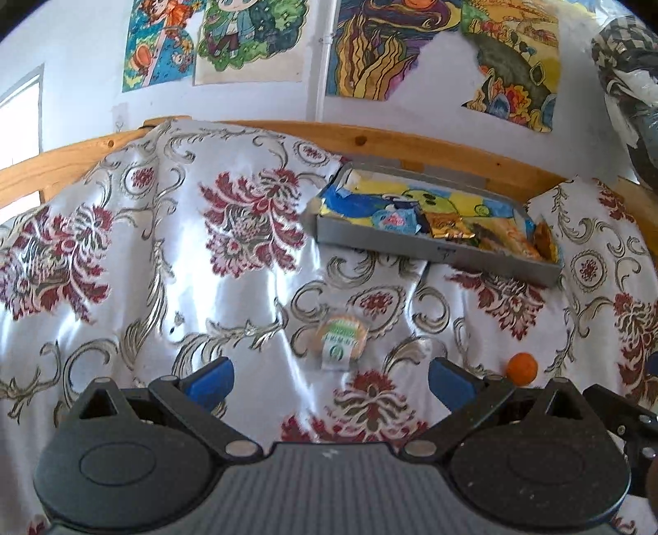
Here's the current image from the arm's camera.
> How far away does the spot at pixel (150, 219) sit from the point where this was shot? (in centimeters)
31.3 cm
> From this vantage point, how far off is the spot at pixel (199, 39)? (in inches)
19.1 in
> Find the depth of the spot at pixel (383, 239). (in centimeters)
37.6 cm
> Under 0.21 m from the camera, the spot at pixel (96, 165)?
No
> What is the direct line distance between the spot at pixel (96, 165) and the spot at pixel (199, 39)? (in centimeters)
44.1 cm
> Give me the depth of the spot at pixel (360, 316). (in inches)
12.5 in
